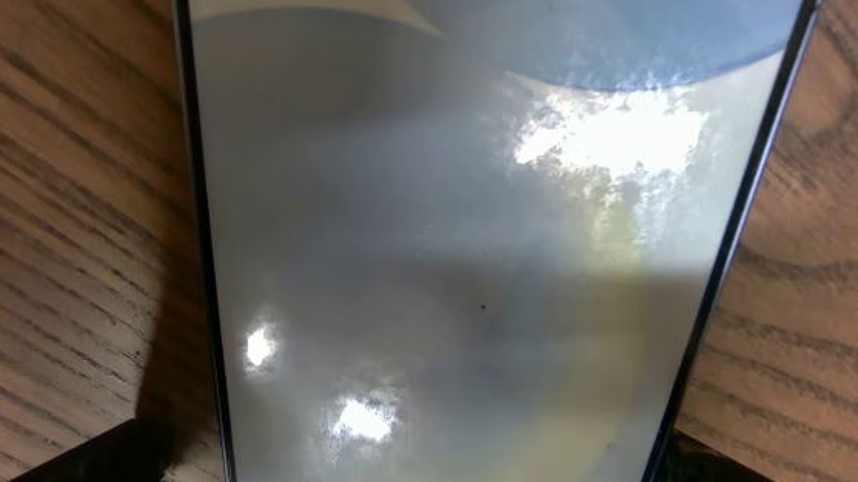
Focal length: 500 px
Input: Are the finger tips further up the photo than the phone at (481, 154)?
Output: no
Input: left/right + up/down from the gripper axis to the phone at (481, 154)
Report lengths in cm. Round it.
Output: 1 to the right, then 6 up
